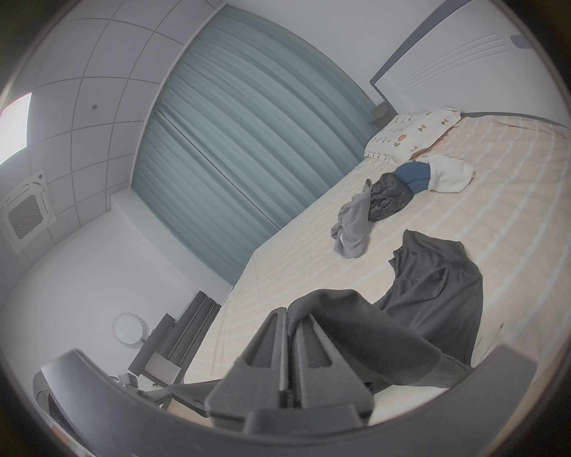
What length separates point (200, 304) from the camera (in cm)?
219.6

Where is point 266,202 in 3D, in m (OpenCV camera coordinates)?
(-0.219, -0.313, 1.826)

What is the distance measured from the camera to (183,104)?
136.7cm

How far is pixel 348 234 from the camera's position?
47.9 cm

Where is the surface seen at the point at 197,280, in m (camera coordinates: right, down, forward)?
(-1.510, 0.877, 2.358)

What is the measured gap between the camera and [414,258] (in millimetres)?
266

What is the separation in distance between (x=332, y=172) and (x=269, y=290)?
4.313ft

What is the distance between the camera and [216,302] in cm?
239.2

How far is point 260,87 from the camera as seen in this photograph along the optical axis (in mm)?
1209

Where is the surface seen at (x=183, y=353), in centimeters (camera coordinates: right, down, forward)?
(-139.8, 171.7, 151.7)

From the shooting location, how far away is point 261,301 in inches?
28.71

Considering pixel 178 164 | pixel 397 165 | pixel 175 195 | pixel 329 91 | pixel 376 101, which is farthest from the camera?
pixel 175 195

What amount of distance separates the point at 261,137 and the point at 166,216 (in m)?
2.125

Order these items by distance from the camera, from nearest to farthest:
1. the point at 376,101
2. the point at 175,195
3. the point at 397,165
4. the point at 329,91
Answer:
the point at 397,165
the point at 376,101
the point at 329,91
the point at 175,195

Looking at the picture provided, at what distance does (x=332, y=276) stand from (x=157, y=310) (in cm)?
279.8

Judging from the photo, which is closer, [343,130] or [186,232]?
[343,130]

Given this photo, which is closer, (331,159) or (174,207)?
(331,159)

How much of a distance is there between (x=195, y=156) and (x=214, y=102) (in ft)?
2.321

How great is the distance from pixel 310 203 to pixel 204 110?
1665mm

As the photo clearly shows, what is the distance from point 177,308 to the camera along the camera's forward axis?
2064mm

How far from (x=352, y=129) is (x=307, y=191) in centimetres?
79.9

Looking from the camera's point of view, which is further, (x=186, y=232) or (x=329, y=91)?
(x=186, y=232)

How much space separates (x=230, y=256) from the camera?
7.823ft
